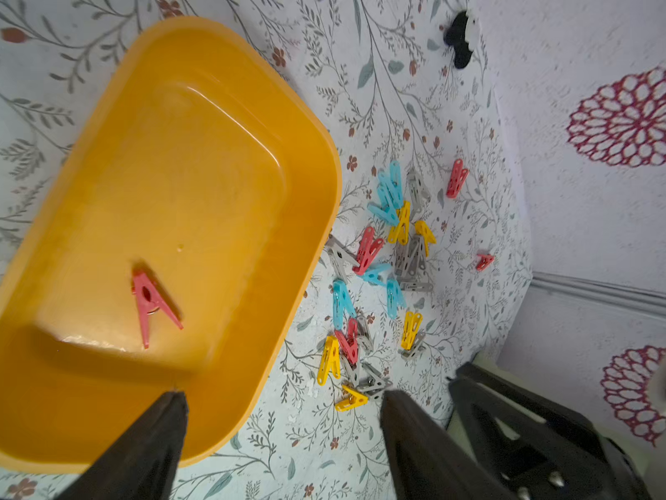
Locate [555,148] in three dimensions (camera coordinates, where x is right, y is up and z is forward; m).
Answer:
(0.414, 0.181, 0.601)

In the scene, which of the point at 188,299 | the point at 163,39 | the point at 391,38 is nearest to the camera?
the point at 163,39

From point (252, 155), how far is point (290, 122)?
46mm

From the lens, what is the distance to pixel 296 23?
0.818 ft

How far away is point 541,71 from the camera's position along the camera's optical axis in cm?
50.7

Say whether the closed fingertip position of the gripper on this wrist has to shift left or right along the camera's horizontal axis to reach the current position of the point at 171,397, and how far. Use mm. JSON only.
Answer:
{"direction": "left", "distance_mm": 36}

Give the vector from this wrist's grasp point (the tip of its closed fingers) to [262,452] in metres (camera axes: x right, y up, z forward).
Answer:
(-0.065, -0.161, 0.209)

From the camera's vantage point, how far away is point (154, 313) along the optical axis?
196 mm

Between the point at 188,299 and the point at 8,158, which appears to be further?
the point at 188,299

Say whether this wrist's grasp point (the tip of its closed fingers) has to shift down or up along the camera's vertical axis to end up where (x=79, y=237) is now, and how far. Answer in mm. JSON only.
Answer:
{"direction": "up", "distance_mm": 57}

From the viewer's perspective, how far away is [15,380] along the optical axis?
128 millimetres

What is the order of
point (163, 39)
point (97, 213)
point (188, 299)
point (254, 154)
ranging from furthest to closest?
point (254, 154) → point (188, 299) → point (97, 213) → point (163, 39)

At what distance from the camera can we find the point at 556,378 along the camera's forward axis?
79.3 cm

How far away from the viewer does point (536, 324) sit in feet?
2.858

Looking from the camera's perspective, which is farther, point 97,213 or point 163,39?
point 97,213

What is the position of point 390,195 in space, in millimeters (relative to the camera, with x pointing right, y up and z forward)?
(70, 67, 378)

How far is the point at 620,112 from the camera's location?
507 millimetres

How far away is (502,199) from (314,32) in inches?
21.27

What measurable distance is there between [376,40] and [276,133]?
7.36 inches

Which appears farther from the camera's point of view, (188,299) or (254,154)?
(254,154)

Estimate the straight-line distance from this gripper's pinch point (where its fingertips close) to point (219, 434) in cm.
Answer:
13.5

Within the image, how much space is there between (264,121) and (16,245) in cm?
18.0

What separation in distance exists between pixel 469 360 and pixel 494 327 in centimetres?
12.5

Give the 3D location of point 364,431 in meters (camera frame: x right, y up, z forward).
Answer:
(0.045, -0.260, 0.442)

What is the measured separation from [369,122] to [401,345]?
31.9cm

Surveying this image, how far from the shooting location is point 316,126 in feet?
0.669

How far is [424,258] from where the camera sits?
453mm
